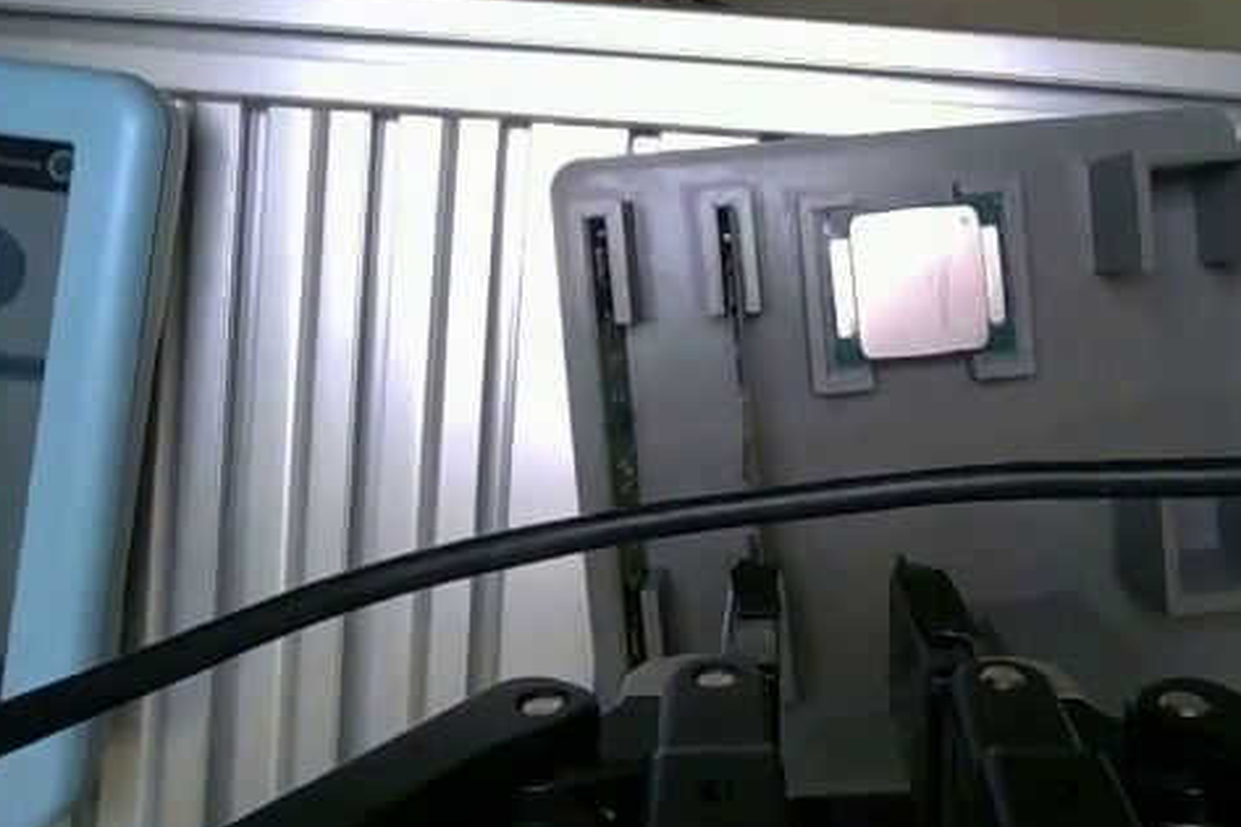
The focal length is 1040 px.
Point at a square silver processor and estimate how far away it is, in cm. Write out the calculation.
Position in the image: (911, 295)
Edge pixels: (835, 289), (997, 275)
Span in the image = sqrt((997 - 835)^2 + (289 - 275)^2) = 163 px
Physical span ≈ 4.8 cm
Depth = focal length * physical span / span in the image = 1040 * 4.8 / 163 = 30.6 cm
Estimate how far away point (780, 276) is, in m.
0.310
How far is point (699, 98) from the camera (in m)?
0.317
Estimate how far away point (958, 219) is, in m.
0.298
